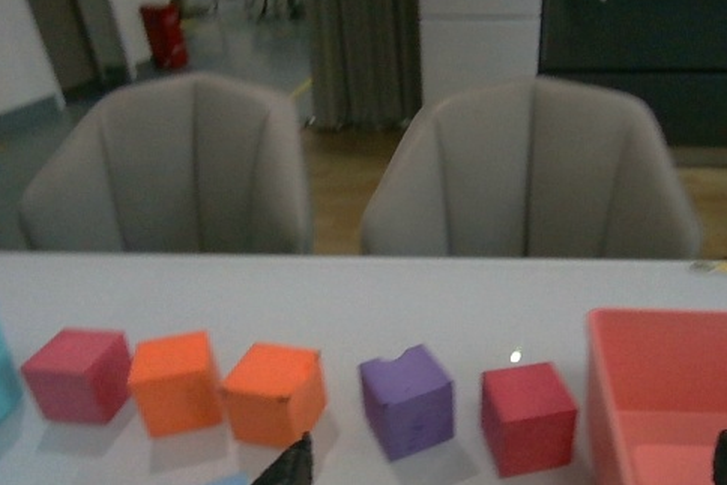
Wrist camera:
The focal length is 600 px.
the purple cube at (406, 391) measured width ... 0.07 m.
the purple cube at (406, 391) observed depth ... 0.46 m.
